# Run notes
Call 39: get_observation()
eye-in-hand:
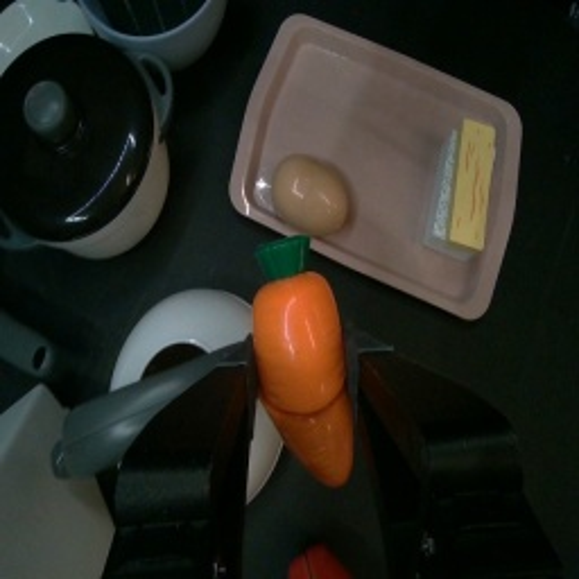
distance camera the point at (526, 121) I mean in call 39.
about 12.4 inches

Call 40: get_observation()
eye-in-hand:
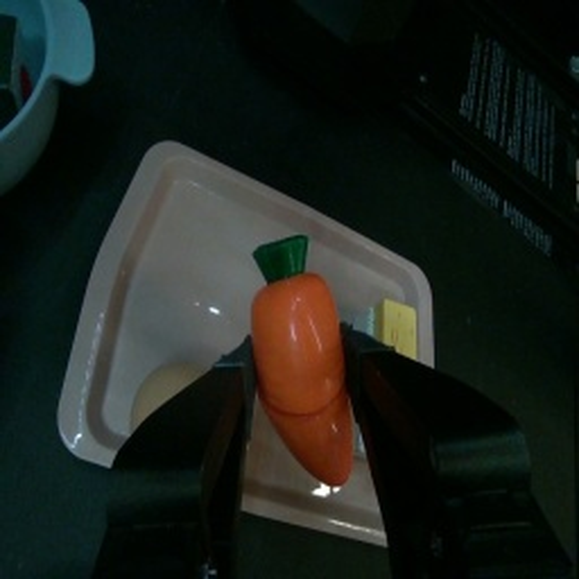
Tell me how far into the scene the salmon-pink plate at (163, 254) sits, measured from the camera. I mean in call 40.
about 8.8 inches

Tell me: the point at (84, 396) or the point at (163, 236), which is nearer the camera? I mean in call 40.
the point at (84, 396)

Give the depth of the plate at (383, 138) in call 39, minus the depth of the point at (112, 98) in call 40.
2.7 inches

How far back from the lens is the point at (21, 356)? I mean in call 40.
about 7.4 inches

